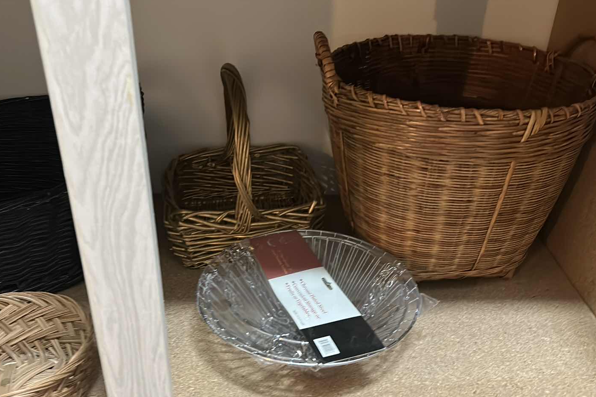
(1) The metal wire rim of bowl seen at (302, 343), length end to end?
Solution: 26.4 cm, roughly.
